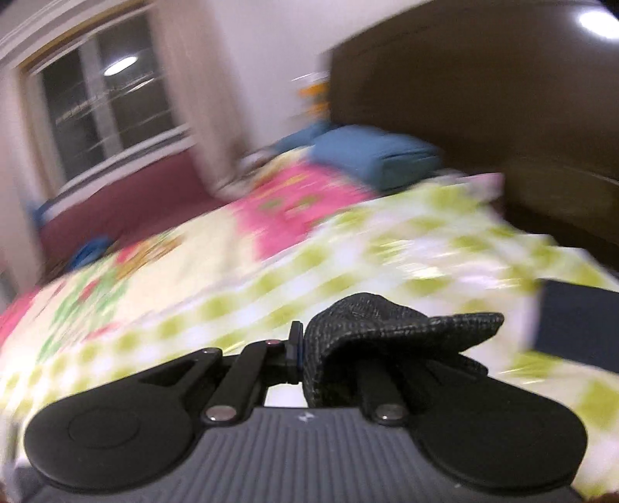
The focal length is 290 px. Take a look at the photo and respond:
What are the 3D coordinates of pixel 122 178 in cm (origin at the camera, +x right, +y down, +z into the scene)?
(-135.4, -60.2, 173.6)

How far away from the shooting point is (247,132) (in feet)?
6.52

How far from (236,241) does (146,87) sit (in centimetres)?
197.7

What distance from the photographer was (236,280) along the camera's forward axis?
612 millimetres

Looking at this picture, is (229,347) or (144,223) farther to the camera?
(144,223)

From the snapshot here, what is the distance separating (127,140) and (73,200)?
25.60 inches

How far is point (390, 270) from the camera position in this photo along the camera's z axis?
472 millimetres

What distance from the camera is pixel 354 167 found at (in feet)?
1.94

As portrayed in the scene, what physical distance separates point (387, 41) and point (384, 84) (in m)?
0.15

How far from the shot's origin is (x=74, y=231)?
1628 millimetres

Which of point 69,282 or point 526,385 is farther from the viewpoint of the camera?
point 69,282

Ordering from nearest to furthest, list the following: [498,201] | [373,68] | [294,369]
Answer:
[294,369] → [498,201] → [373,68]

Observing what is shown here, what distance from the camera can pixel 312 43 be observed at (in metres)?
1.41

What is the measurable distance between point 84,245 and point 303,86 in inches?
68.41

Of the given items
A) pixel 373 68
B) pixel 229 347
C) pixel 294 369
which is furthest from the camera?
pixel 373 68

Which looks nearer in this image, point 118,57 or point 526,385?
point 526,385

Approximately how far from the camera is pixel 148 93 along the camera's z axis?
175.1 centimetres

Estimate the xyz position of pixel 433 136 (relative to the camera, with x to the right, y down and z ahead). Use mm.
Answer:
(333, -328, 658)

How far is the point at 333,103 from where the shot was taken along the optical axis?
1096 mm

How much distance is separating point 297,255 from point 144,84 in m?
2.19

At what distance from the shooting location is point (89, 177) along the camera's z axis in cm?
172.5

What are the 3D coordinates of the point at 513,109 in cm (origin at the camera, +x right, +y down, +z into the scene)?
(41.6, -30.3, 41.0)

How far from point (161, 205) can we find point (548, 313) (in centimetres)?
209.8
